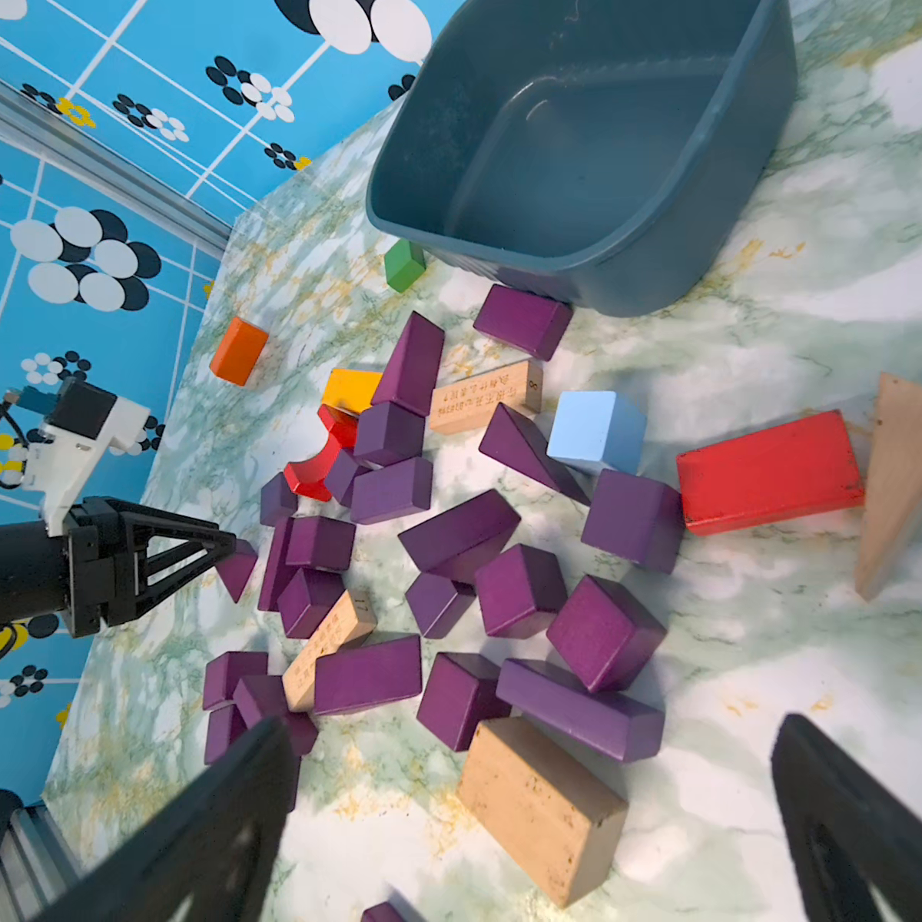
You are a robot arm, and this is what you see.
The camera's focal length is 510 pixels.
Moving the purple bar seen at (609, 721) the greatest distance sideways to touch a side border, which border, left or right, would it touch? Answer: left
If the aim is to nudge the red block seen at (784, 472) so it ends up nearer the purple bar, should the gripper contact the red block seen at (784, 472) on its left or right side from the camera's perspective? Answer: right
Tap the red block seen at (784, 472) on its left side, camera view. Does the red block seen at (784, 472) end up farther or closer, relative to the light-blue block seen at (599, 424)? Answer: farther
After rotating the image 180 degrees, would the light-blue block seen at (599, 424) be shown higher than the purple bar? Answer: no
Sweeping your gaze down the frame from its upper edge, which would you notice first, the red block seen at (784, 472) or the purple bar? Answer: the red block
